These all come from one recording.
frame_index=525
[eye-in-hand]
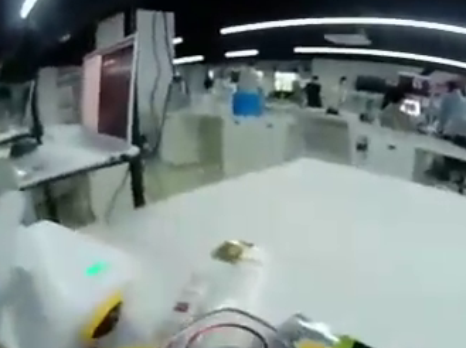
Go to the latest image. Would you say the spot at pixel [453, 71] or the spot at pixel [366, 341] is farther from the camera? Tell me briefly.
That's the spot at pixel [453, 71].

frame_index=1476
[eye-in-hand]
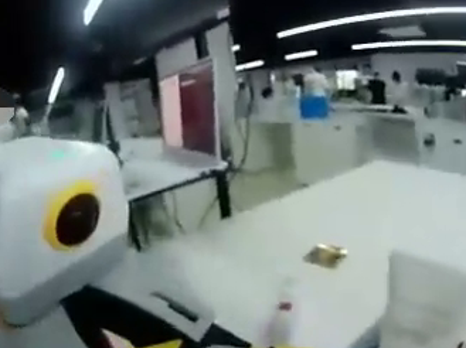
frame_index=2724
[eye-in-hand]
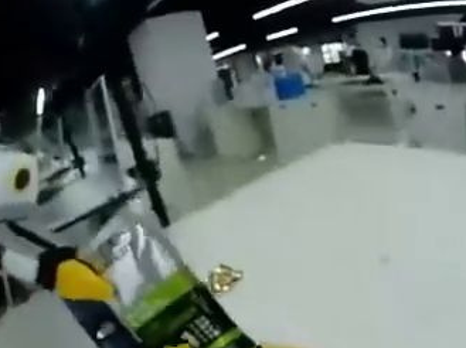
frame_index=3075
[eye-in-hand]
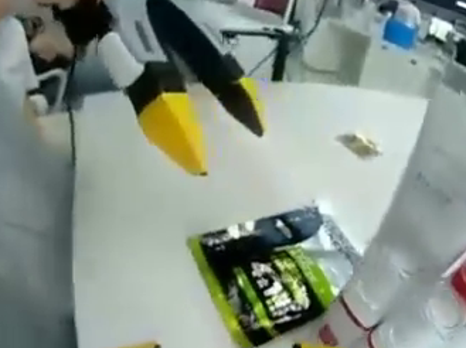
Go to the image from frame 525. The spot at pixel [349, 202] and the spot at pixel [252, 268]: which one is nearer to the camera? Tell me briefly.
The spot at pixel [252, 268], it seems.

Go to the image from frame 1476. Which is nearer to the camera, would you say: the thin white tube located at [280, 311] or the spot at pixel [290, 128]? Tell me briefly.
The thin white tube located at [280, 311], by the look of it.

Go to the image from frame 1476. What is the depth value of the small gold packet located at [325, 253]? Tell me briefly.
It's 502 millimeters away.

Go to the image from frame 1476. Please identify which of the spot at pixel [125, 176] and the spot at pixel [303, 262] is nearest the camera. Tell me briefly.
The spot at pixel [303, 262], it seems.

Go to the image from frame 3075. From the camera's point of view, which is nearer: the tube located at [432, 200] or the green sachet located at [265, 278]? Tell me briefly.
That's the tube.

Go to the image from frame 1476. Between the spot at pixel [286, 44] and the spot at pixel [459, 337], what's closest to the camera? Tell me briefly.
The spot at pixel [459, 337], by the look of it.

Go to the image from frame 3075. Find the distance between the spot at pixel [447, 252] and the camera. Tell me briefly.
112 millimeters or so.

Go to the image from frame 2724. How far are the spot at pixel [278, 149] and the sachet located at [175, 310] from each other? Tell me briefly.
Somewhere around 3024 millimeters.

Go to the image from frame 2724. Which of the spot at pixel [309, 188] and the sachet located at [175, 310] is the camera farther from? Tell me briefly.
The spot at pixel [309, 188], by depth.

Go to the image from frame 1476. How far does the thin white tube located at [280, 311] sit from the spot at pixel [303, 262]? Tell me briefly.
approx 169 millimeters

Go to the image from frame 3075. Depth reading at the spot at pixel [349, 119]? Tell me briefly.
I'd estimate 559 millimeters.

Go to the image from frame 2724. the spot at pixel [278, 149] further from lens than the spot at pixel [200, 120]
No.

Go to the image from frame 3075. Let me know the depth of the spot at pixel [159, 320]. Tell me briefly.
The spot at pixel [159, 320] sits about 197 millimeters away.

